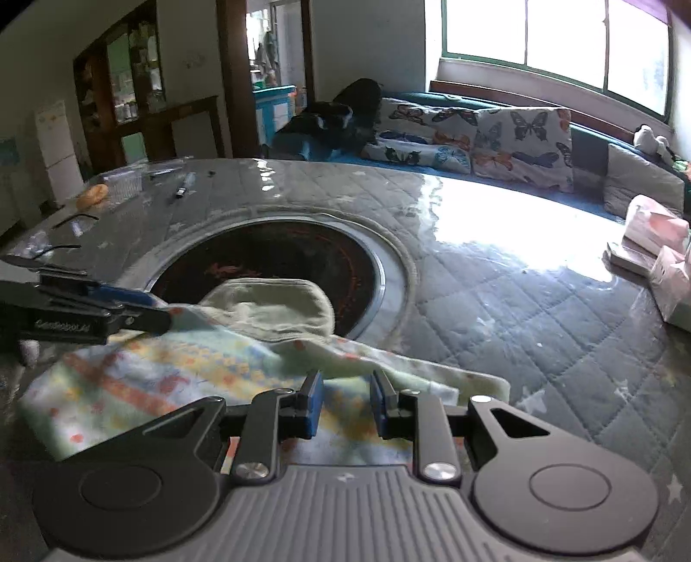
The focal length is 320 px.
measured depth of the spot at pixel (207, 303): 25.3 centimeters
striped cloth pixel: (143, 384)
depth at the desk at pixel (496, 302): 24.8 centimeters
